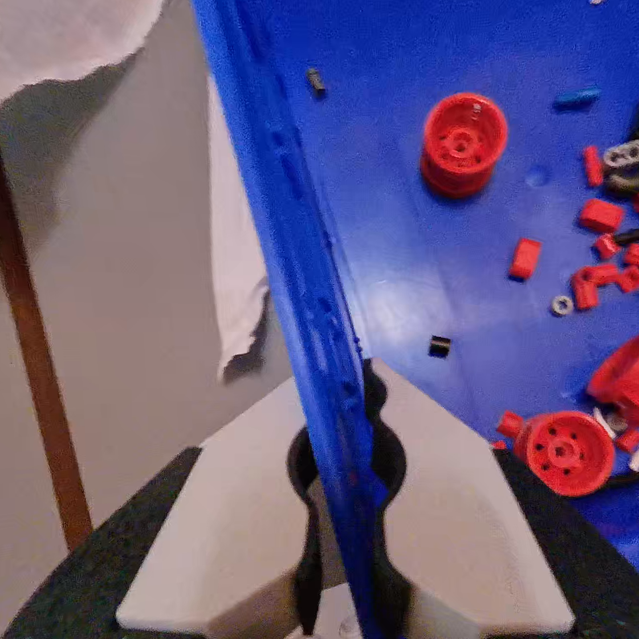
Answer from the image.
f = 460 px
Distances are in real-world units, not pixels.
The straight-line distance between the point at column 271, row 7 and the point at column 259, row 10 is 0.9 centimeters.
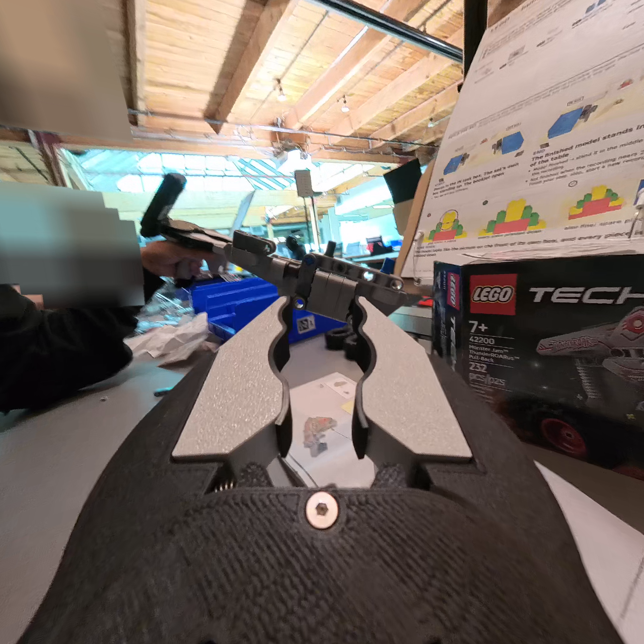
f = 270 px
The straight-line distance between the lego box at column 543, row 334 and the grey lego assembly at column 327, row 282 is 15.4 centimeters.
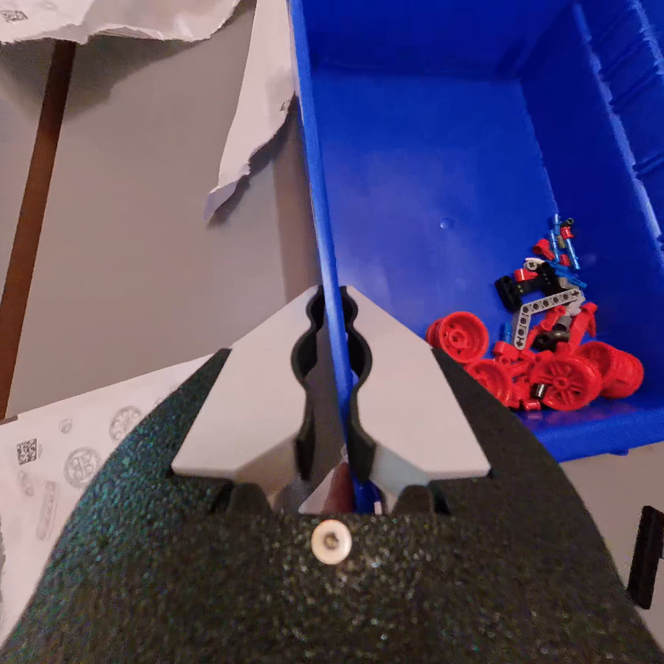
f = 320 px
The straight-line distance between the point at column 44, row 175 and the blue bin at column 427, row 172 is 25.6 centimeters.
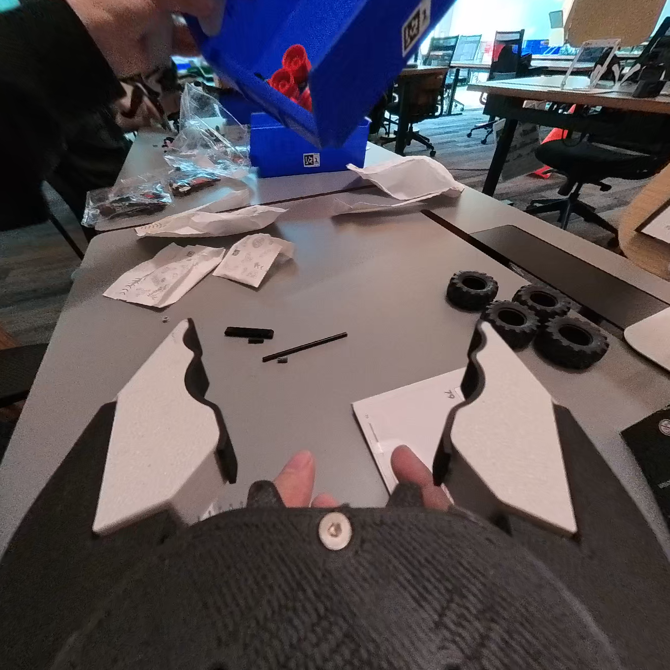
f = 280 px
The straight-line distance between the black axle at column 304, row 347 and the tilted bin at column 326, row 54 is 25.1 centimeters.
